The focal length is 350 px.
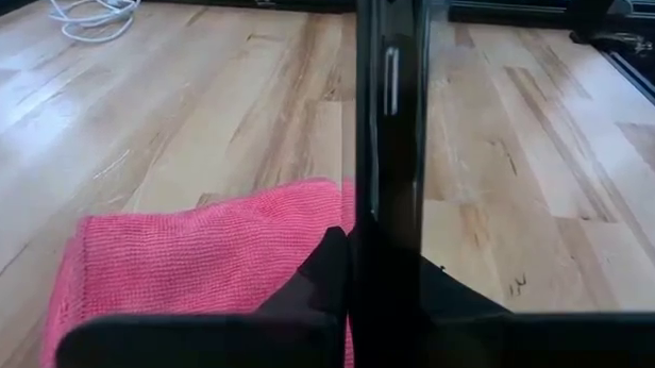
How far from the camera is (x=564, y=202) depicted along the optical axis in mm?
229

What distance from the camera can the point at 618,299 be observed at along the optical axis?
180 mm

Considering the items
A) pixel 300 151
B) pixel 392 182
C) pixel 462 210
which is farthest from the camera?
pixel 300 151

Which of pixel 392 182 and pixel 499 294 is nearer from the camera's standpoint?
pixel 392 182

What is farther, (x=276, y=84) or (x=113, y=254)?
(x=276, y=84)

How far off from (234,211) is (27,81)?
312mm

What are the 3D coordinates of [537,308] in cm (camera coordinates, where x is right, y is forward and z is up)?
(10.9, 17.5, -6.5)

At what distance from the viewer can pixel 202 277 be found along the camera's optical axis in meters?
0.158

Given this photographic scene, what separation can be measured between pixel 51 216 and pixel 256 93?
18.8 cm

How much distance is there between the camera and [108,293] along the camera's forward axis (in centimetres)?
14.8

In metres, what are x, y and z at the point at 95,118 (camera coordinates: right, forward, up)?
(-0.197, 0.291, 0.055)

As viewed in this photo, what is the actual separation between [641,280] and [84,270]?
28.3cm

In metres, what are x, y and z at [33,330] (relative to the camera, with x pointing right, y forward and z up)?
(-0.142, 0.165, -0.071)

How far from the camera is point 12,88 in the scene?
32.5cm

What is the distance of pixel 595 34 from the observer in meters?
0.423

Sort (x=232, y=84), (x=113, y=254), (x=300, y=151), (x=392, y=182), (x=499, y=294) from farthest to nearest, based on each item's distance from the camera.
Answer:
(x=232, y=84)
(x=300, y=151)
(x=499, y=294)
(x=113, y=254)
(x=392, y=182)

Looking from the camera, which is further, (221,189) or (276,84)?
(276,84)

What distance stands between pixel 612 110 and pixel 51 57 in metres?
0.569

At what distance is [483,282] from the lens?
0.611 feet

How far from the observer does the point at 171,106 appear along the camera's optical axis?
0.307 metres

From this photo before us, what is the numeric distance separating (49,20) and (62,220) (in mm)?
389

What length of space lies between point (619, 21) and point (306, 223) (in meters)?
0.501

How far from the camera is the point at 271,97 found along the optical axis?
0.321m
